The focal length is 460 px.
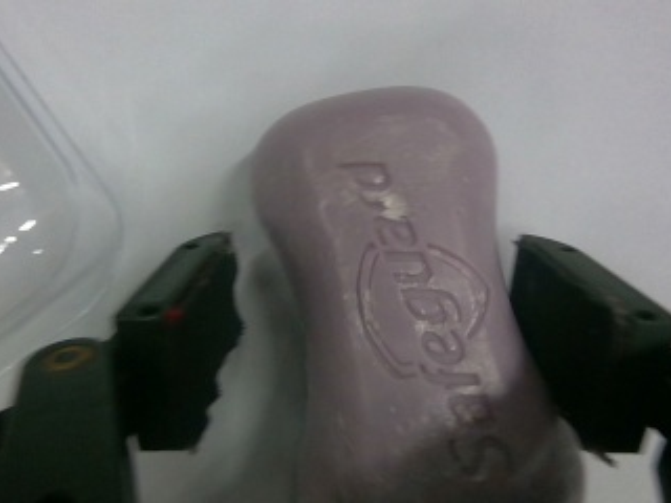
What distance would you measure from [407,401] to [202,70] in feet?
0.335

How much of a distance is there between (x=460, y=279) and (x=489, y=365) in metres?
0.014

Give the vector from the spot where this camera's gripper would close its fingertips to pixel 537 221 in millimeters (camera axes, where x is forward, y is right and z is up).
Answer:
(1, 42, 15)

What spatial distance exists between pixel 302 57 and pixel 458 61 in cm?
4.3

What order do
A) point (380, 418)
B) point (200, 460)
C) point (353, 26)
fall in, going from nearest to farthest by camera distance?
point (380, 418), point (200, 460), point (353, 26)

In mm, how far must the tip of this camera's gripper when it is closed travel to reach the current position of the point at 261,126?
50

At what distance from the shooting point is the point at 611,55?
5.01 inches

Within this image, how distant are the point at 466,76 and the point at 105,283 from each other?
0.108 m

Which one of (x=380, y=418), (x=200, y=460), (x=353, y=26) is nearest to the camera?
(x=380, y=418)

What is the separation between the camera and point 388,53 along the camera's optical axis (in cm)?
12.5

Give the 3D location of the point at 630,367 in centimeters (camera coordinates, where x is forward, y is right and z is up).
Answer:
(6.5, 4.2, -1.7)

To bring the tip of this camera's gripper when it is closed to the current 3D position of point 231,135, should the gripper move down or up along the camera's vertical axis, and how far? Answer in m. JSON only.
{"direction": "up", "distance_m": 0.038}

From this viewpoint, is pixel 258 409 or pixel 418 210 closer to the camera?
pixel 418 210

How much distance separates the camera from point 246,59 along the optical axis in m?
0.124

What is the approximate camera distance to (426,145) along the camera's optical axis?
0.252 feet

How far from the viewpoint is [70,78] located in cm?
12.2

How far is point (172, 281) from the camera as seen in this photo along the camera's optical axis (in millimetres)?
74

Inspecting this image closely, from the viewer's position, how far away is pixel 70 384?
57mm

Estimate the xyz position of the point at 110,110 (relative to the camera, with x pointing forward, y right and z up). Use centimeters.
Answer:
(12.0, -6.0, 3.8)

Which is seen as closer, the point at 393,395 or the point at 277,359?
the point at 393,395

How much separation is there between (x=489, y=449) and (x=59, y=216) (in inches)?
4.31

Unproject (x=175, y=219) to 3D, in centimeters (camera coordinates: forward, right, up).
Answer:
(11.3, -4.0, 0.8)

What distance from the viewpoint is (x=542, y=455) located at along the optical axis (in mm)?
67

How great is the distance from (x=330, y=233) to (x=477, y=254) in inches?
0.94

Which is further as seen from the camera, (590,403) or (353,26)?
(353,26)

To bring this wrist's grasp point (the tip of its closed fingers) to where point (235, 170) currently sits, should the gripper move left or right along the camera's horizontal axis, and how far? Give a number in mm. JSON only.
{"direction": "left", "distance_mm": 34}

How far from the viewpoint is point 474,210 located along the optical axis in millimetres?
76
